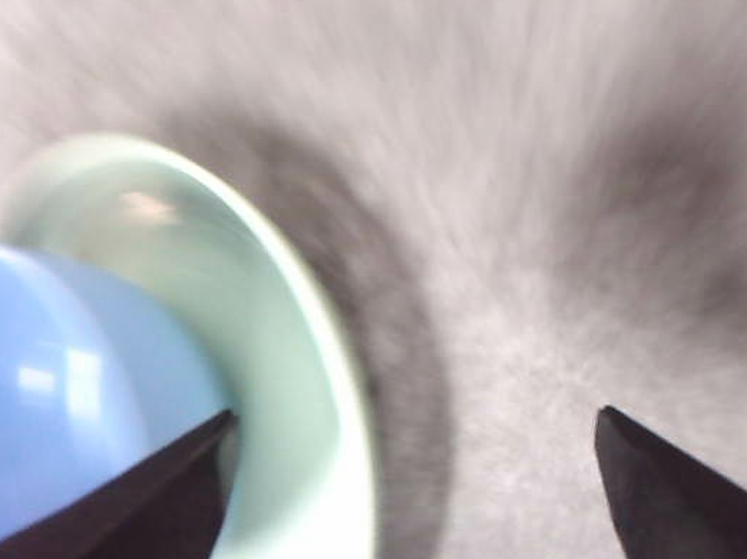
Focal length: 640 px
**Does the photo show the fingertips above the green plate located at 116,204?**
no

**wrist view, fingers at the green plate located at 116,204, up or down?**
up

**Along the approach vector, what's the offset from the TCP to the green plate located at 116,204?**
approx. 4.9 in

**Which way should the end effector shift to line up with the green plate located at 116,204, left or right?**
left

